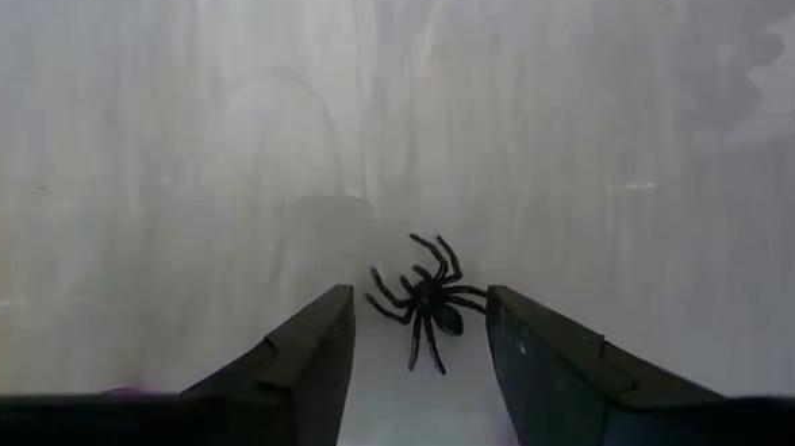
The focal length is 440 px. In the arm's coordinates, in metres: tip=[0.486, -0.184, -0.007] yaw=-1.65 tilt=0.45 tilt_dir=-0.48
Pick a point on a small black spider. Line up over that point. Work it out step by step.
Small black spider: at (426, 302)
Where the gripper would land: (421, 303)
Offset right in the picture ≈ -0.002 m
Offset up in the picture ≈ 0.001 m
Picture right, in the arm's axes = (cos(yaw), sin(yaw)) = (cos(-1.65), sin(-1.65)) = (-0.079, -0.997)
Picture up, in the arm's axes = (-sin(yaw), cos(yaw)) = (0.997, -0.079)
Move = offset right * picture right + offset up * picture up = -0.002 * (-0.079, -0.997) + 0.001 * (0.997, -0.079) = (0.001, 0.002) m
Target = tip + move = (0.486, -0.184) + (0.001, 0.002) = (0.487, -0.182) m
Length of the move = sqrt(0.001^2 + 0.002^2) = 0.002 m
Lined up to begin with (within 0.02 m)? 0.002 < 0.02, so yes
